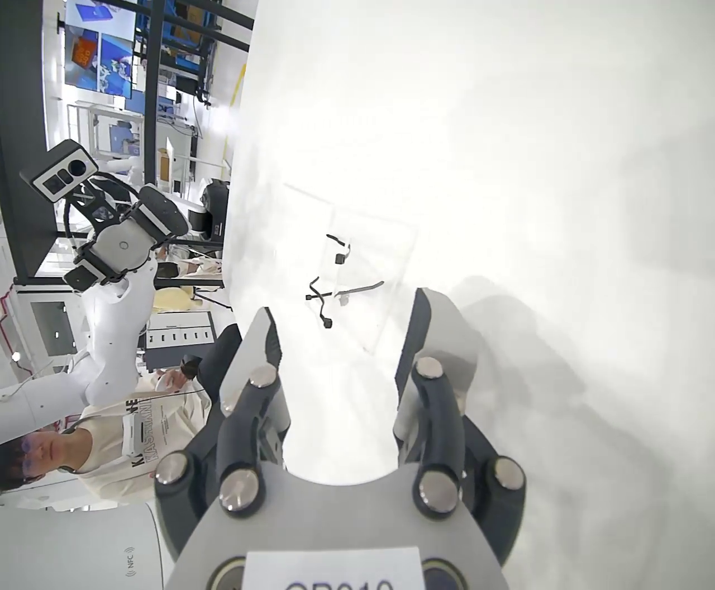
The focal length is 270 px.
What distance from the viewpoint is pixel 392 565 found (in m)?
0.046

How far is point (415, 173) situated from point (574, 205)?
0.082 m

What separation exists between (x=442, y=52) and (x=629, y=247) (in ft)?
0.430

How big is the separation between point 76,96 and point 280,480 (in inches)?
189.12

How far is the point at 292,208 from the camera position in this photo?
0.283 m

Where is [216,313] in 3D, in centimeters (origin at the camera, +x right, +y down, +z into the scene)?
(-146.6, 30.8, 290.2)

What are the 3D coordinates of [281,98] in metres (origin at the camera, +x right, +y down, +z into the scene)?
(-0.081, -0.214, 0.302)

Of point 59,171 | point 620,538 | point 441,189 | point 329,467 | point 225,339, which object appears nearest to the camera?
point 620,538

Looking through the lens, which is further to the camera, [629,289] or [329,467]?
[329,467]

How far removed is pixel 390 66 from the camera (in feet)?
0.548

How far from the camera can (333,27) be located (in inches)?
8.64

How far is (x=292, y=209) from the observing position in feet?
0.929

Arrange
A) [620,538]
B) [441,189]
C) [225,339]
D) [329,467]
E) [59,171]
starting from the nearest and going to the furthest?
[620,538], [441,189], [329,467], [59,171], [225,339]

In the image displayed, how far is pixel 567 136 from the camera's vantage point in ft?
0.305

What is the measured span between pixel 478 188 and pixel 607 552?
148 millimetres

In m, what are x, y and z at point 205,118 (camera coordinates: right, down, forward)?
(-2.014, -2.297, 3.609)

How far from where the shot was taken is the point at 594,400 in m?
0.088

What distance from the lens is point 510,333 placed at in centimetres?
11.1

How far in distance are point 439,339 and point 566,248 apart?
0.060 meters

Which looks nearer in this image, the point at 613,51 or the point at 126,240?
the point at 613,51

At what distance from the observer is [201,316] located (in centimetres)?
292.6

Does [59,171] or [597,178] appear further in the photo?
[59,171]

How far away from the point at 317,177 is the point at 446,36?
141 mm
